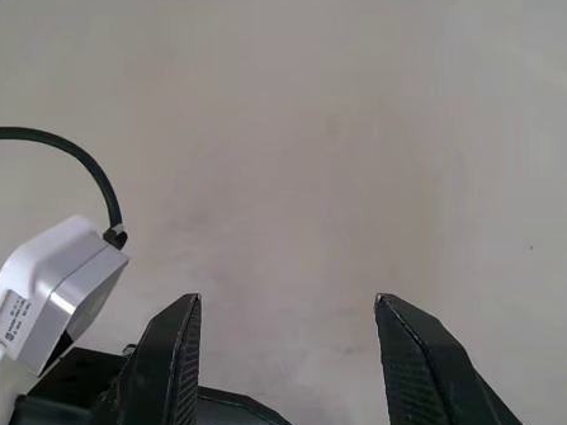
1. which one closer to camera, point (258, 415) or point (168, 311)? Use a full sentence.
Depth-wise, of point (258, 415) and point (168, 311), the nearer is point (168, 311).
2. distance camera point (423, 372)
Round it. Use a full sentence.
Measured from the camera, point (423, 372) is 8 cm away.
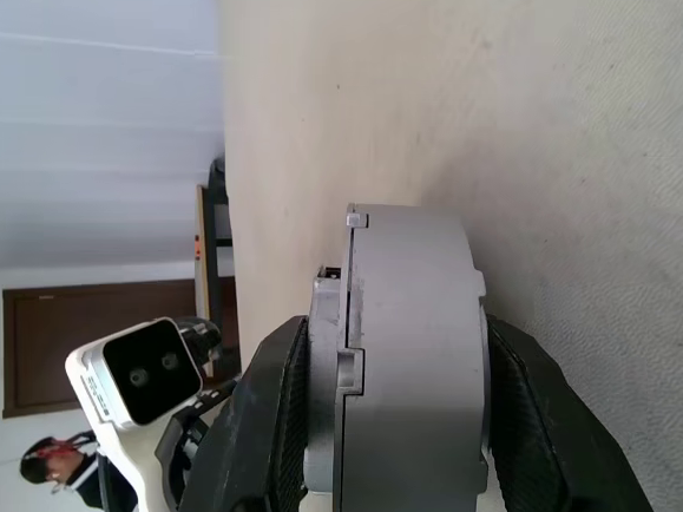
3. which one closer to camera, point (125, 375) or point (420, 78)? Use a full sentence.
Depth-wise, of point (125, 375) and point (420, 78), the nearer is point (420, 78).
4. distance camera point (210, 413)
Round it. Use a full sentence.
Measured from the camera, point (210, 413) is 20 cm away.
